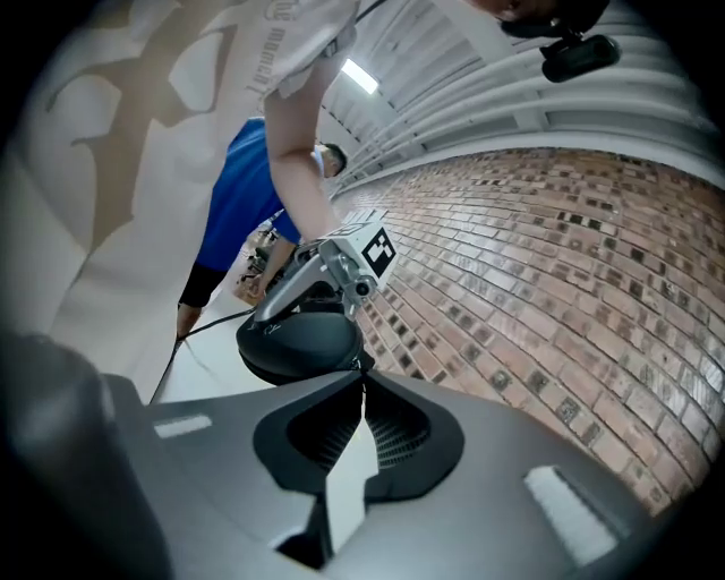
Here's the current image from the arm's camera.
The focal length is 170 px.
> how far away is the point at column 497, row 303 from the camera in this shot
Round it. Tell me briefly.
46 cm.
> depth check: the point at column 514, row 284 vs the point at column 394, row 326, which is farther
Tell me briefly.
I'd go with the point at column 394, row 326.
> The point at column 423, row 148 — depth? Round it. Tell me briefly.
The point at column 423, row 148 sits about 214 cm away.
> the depth at the point at column 339, row 244? Round it. Tell me briefly.
About 20 cm from the camera.
> Work out how far the point at column 246, row 381 is from the camera's viewpoint. Round it. Tell me briefly.
Looks like 35 cm.
> Using depth, how far is the point at column 423, row 148 from the point at column 339, row 244? Round it. Tell me briefly.
That's roughly 303 cm.
> What is the depth value of the point at column 513, row 374? Round it. Tell me briefly.
Estimated at 33 cm.
